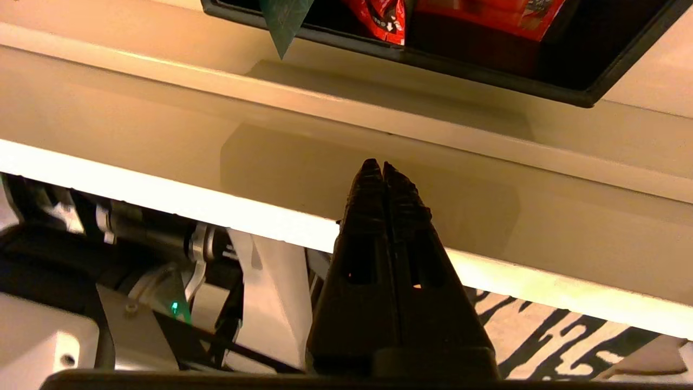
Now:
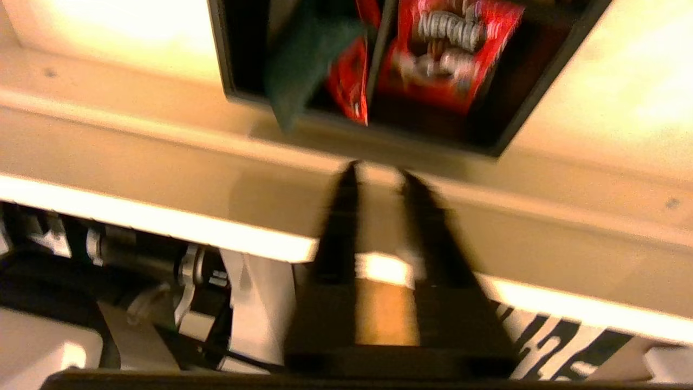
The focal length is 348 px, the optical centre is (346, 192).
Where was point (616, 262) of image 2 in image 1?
out of view
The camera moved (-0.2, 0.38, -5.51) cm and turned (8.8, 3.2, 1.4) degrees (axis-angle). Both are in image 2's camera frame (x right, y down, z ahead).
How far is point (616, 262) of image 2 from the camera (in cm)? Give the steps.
Same point in image 1: out of view, so can't triangulate
Depth by eye ≈ 19.6 cm
